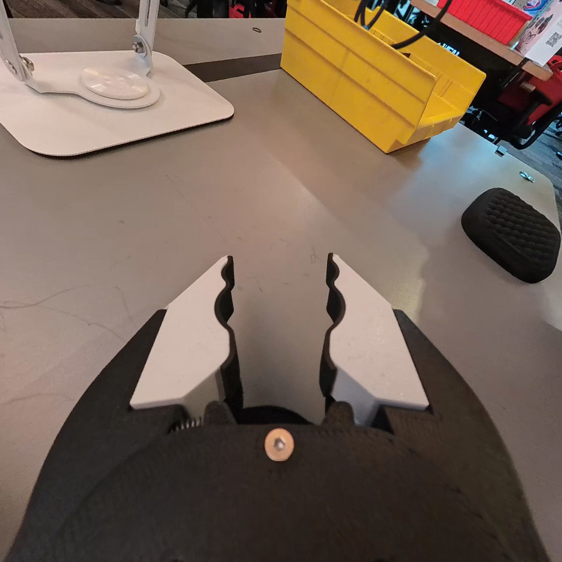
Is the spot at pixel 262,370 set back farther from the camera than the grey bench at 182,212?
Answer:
no
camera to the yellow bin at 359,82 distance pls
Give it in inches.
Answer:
13.7 inches
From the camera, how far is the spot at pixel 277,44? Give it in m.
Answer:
0.493 metres
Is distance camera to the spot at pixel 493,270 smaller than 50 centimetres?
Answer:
yes
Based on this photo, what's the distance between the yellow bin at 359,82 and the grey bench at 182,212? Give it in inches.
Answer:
13.3 inches
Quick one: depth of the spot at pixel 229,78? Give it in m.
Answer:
0.359 metres
